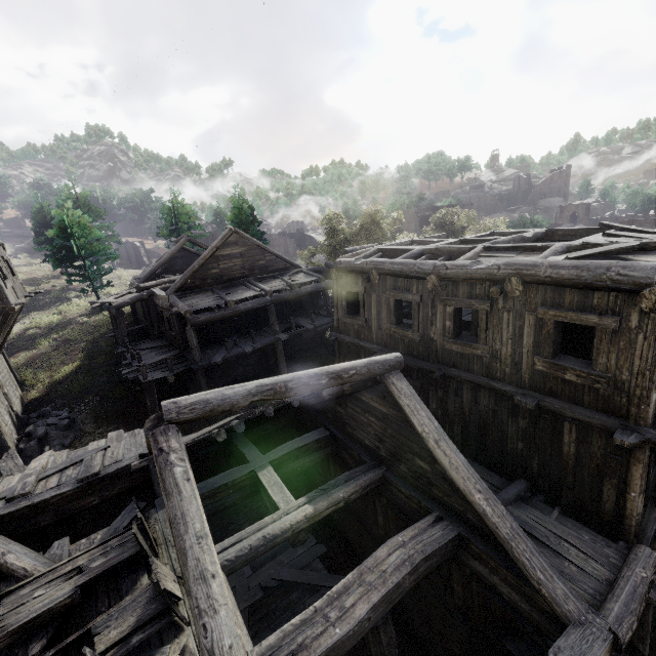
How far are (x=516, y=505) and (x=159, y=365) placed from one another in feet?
53.6

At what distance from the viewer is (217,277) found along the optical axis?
752 inches

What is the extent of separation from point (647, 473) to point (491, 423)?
9.76 ft

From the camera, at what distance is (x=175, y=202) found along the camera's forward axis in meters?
40.9

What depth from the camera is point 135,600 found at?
17.0 ft

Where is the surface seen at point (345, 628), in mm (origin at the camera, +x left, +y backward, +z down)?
(-270, -4930, 4521)

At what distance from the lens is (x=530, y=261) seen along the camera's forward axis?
6.97 metres

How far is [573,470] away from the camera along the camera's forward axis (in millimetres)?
7172

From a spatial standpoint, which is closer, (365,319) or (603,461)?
(603,461)

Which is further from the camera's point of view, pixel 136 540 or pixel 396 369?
pixel 396 369

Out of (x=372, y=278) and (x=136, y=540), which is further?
(x=372, y=278)

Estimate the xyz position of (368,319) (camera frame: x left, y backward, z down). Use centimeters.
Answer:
(-143, -1155, -31)

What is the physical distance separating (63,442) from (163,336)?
7.54m

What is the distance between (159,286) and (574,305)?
21.8 meters

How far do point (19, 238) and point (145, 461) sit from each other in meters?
98.9

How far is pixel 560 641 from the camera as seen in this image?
457 centimetres

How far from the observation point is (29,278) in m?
44.7

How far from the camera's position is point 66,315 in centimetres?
3050

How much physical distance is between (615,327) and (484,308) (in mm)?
2475

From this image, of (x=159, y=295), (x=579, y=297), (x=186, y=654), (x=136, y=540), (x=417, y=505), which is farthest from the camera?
(x=159, y=295)

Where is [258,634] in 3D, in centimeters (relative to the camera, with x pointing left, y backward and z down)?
(196, -928, 869)

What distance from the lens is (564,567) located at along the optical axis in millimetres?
5812

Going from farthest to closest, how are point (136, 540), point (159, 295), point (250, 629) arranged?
point (159, 295) > point (250, 629) > point (136, 540)
